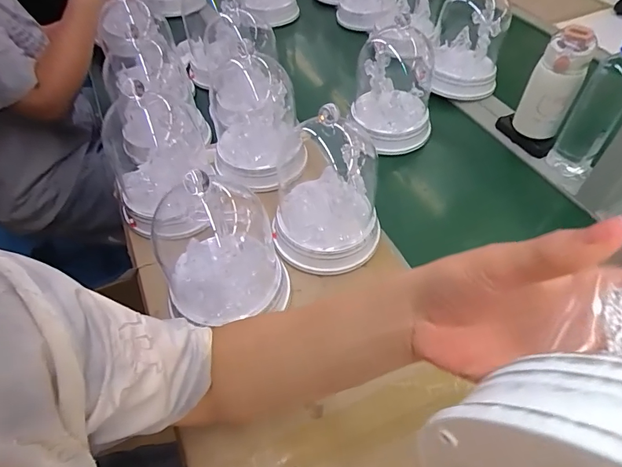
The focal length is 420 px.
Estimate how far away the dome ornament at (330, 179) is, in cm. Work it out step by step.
Opposite edges: (327, 103), (327, 275)
True size: about 21.7 cm
Size in the image = 275 - 103 = 172 px
Distance = focal length * true size / size in the image = 420 * 21.7 / 172 = 53.0 cm
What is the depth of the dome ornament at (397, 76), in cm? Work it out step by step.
Opposite edges: (398, 14), (392, 155)
True size: about 23.8 cm
Size in the image = sqrt((398 - 392)^2 + (155 - 14)^2) = 141 px
Distance = focal length * true size / size in the image = 420 * 23.8 / 141 = 70.9 cm
